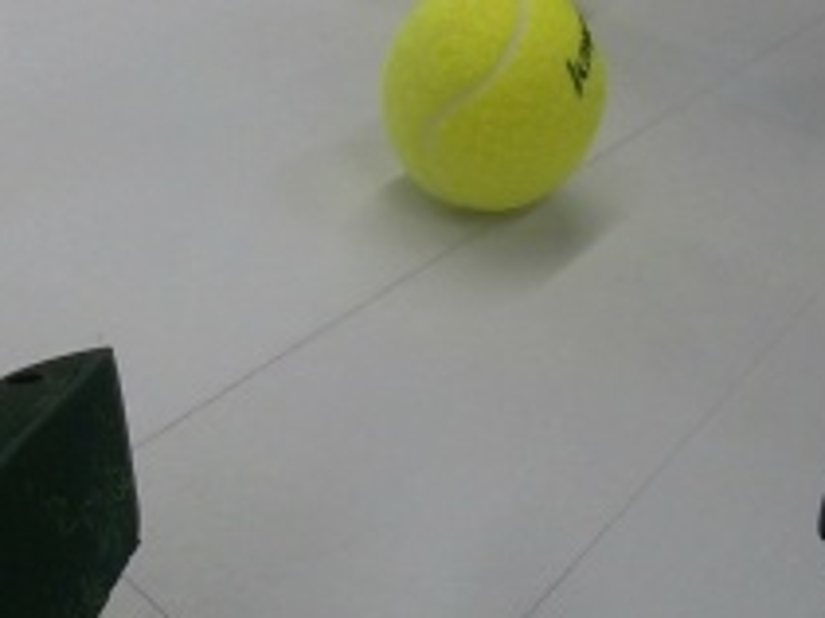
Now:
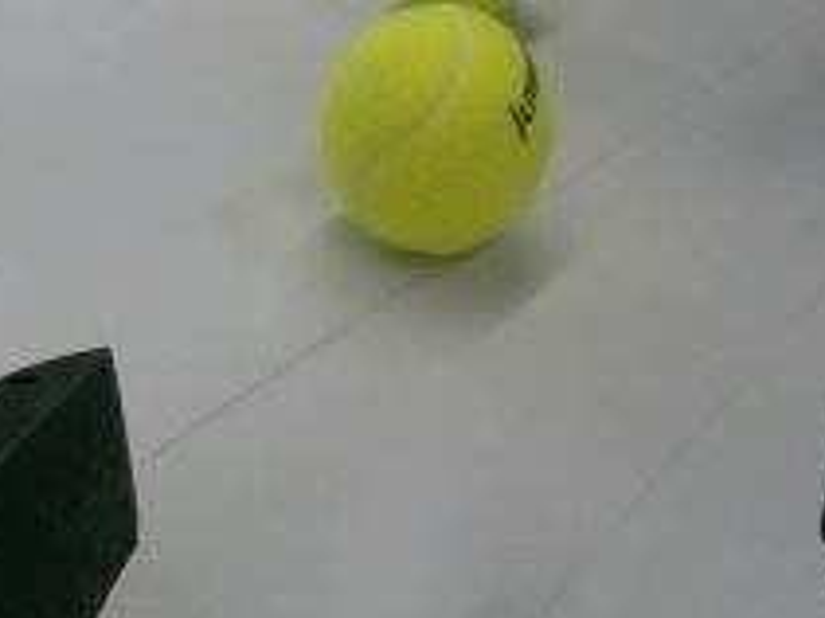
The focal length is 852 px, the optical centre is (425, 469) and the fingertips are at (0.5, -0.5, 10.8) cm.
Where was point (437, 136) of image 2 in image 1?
[499, 90]
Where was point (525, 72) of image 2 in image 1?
[581, 31]
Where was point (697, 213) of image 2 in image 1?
[737, 178]
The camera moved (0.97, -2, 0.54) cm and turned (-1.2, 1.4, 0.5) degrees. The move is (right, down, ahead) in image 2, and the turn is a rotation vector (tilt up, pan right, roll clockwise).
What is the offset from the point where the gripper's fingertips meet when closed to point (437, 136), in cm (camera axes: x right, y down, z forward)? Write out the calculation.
Match in image 1: (499, 90)
Lens distortion: small
Corrected for the turn = (499, 90) rotated by (1.2, -1.4, -0.5) degrees = (475, 69)
Disparity in y = 69 - 136 = -67 px
Pixels from centre = 69 - 469 = -400 px
Depth = (focal length * move down - pixels from centre * move ahead) / disparity = (852 * (-2) - (-400) * 0.54) / (-67) = (-1704 - (-216)) / (-67) = -1488 / (-67) = 22.2 cm
Right of the camera = (x - centre x) * depth / focal length = (437 - 425) * 22.2 / 852 = 0.3 cm
Down from the camera = (y - centre y) * depth / focal length = (136 - 469) * 22.2 / 852 = -8.7 cm
Offset = (right, down, depth) - fingertips = (0.3, -8.7, 22.2) - (0.5, -0.5, 10.8) = (-0.2, -8.2, 11.4) cm
Between the fingers? no
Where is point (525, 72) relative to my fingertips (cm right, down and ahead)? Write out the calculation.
Match in image 1: (581, 31)
Lens distortion: small
Corrected for the turn = (581, 31) rotated by (1.2, -1.4, -0.5) degrees = (557, 9)
Disparity in y = 9 - 72 = -63 px
Pixels from centre = 9 - 469 = -460 px
Depth = (focal length * move down - pixels from centre * move ahead) / disparity = (852 * (-2) - (-460) * 0.54) / (-63) = (-1704 - (-248.4)) / (-63) = -1455.6 / (-63) = 23.1 cm
Right of the camera = (x - centre x) * depth / focal length = (525 - 425) * 23.1 / 852 = 2.7 cm
Down from the camera = (y - centre y) * depth / focal length = (72 - 469) * 23.1 / 852 = -10.8 cm
Offset = (right, down, depth) - fingertips = (2.7, -10.8, 23.1) - (0.5, -0.5, 10.8) = (2.2, -10.3, 12.3) cm
Between the fingers? no
